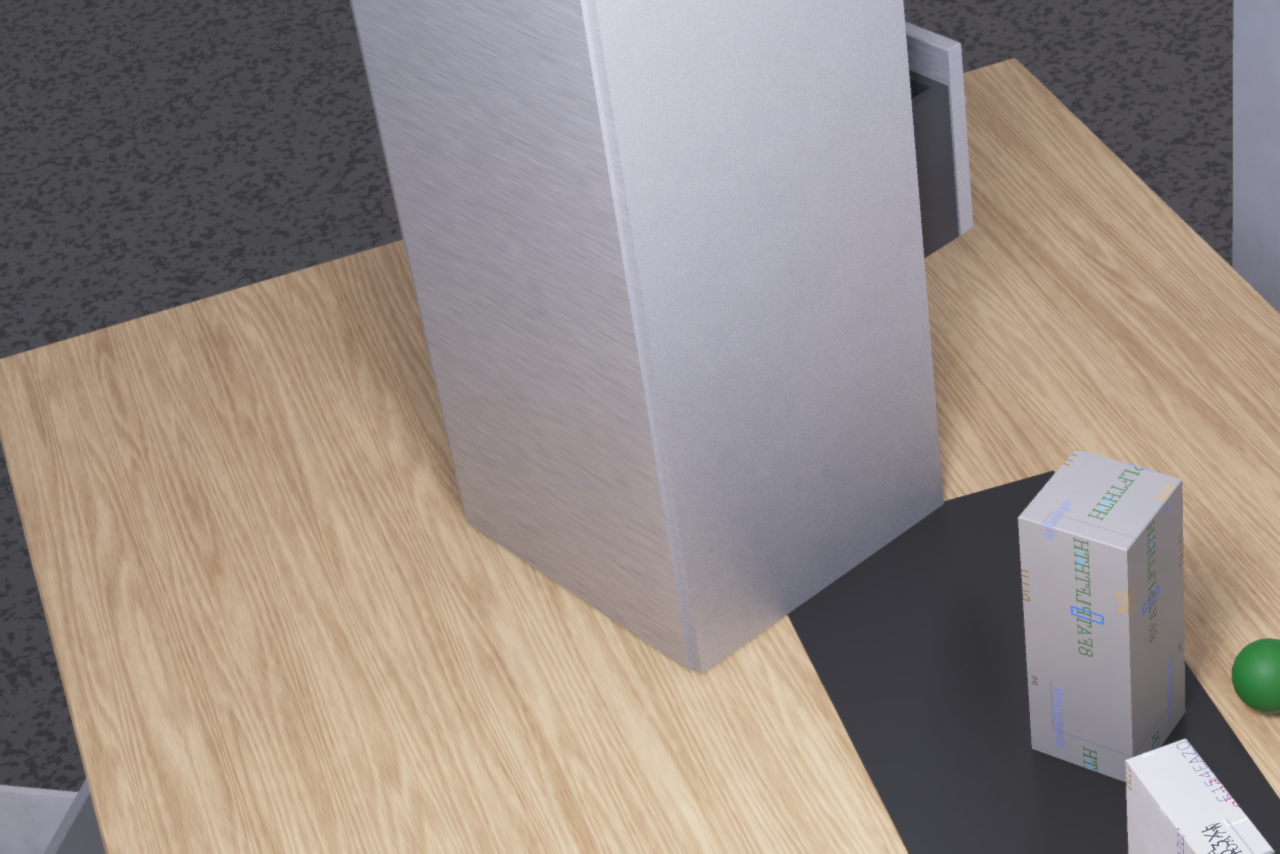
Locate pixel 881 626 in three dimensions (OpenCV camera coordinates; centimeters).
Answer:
(16.0, 13.3, 175.1)

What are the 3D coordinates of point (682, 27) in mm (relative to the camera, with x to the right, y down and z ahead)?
(24, -226, 1493)

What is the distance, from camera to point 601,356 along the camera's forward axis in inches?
63.91

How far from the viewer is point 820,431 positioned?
172.0 cm

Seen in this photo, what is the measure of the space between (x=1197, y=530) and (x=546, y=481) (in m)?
0.443

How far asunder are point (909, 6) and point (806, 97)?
2491 mm

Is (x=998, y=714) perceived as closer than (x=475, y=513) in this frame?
Yes

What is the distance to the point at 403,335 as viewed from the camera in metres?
2.107

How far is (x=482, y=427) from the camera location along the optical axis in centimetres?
180.2

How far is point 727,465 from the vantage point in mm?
1670

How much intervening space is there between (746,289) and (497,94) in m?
0.195

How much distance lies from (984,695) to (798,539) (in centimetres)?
16.4

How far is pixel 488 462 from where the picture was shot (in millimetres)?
1821

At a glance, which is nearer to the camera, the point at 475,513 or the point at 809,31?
the point at 809,31

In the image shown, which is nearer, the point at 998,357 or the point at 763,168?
the point at 763,168

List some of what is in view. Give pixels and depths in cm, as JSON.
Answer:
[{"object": "ball", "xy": [1258, 675], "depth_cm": 161.6}]

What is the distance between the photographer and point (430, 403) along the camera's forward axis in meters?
2.027

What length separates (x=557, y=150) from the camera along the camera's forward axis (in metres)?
1.543
